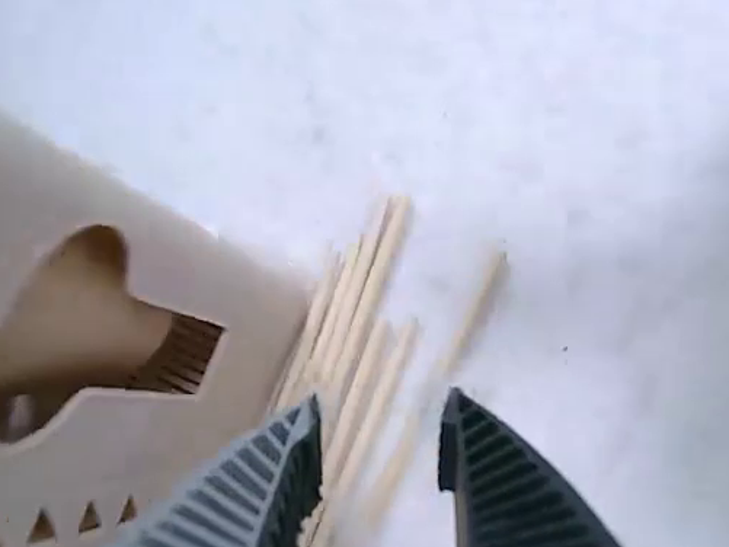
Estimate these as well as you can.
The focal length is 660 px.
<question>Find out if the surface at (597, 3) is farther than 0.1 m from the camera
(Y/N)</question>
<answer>Y</answer>
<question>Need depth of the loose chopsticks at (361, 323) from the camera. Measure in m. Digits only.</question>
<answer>0.253</answer>
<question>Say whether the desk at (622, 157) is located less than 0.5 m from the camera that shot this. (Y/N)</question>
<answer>Y</answer>
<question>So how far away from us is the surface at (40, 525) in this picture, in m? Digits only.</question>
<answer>0.164</answer>
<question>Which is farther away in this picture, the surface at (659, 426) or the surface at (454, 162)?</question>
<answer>surface at (454, 162)</answer>
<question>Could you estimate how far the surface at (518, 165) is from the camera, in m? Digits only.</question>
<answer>0.251</answer>
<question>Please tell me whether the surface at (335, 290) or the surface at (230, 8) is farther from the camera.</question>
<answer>surface at (230, 8)</answer>
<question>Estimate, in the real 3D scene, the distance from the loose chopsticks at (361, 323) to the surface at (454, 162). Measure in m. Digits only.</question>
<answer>0.073</answer>
